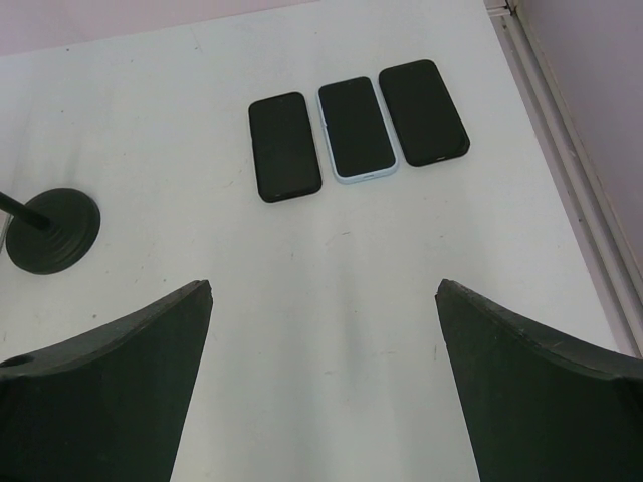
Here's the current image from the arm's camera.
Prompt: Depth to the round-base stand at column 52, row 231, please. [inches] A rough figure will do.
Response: 18in

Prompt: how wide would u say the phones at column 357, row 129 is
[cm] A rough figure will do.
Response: 7cm

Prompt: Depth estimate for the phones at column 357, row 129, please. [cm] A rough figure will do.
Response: 47cm

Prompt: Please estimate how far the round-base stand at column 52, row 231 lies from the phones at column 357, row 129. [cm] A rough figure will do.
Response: 38cm

